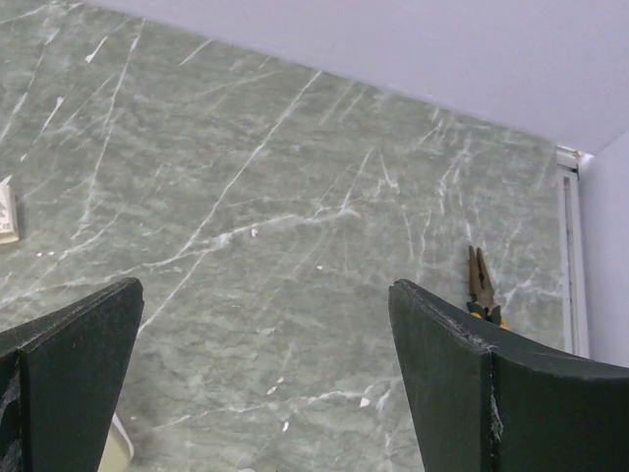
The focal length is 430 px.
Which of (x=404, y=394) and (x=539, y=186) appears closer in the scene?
(x=404, y=394)

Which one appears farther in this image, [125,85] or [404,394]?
[125,85]

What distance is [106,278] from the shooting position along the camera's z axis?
0.39m

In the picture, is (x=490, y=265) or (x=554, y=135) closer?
(x=490, y=265)

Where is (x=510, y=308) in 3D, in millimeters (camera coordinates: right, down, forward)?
(205, 76, 465)

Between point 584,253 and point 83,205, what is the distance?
23.14 inches

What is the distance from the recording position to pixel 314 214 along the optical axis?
0.47m

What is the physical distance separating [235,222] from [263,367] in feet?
0.49

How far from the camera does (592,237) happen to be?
21.69 inches

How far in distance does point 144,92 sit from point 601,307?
0.58 metres

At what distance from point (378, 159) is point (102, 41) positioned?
0.38 m

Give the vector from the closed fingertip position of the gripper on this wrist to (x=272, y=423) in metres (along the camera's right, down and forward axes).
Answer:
(-0.020, 0.144, 0.220)

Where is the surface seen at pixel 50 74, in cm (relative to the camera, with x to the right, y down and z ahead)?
(-31.3, -19.2, 47.9)

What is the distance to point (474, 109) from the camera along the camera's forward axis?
1.881 ft

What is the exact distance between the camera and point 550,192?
0.55 m

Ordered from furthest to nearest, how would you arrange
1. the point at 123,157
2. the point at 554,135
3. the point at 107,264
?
the point at 554,135 → the point at 123,157 → the point at 107,264

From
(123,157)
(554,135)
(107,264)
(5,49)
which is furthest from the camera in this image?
(554,135)

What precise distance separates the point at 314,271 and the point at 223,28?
0.34m

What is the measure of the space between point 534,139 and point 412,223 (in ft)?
0.77

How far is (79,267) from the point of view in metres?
0.39

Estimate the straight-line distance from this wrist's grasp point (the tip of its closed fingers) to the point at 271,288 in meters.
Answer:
0.28

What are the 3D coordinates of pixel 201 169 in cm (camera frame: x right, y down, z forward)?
(-12.5, -7.3, 46.3)

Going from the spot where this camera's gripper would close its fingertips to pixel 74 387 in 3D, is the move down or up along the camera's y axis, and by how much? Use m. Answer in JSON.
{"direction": "down", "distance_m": 0.018}

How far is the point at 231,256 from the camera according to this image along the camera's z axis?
1.400ft

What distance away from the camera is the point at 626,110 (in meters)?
0.53

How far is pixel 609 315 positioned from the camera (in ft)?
1.62

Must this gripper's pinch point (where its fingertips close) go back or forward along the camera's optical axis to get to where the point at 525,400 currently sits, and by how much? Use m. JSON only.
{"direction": "back", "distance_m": 0.079}
